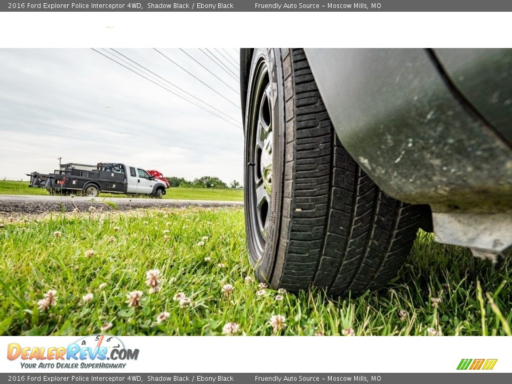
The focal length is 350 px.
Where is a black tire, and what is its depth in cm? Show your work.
Pixel: (314, 192)
Edges: (257, 51), (357, 294)
Span in the image = √((357 - 257)² + (294 - 51)²) = 263 px
Real span ≈ 64.0 cm
Depth = focal length · real span / span in the image = 350 · 64.0 / 263 = 85.2 cm
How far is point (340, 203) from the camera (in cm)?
82.8
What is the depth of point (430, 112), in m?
0.520
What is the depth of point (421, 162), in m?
0.557
